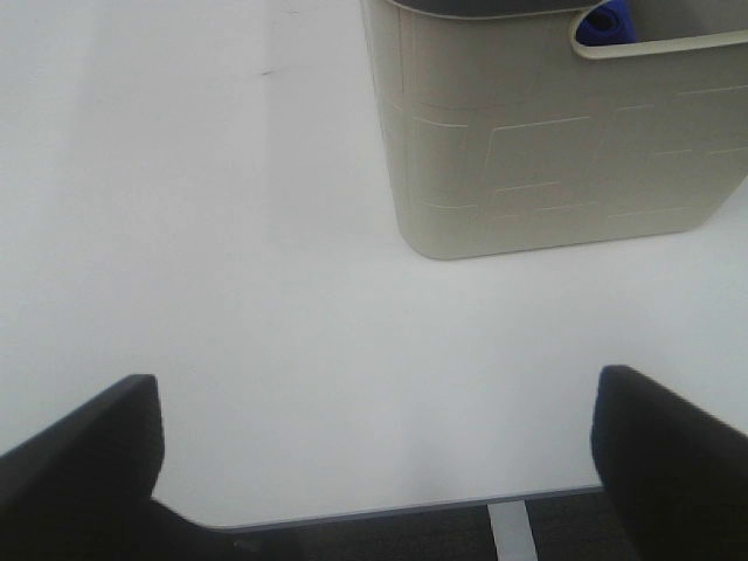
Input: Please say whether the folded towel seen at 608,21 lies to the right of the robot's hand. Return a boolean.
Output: true
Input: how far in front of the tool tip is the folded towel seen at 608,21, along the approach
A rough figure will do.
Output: It's 32 cm.
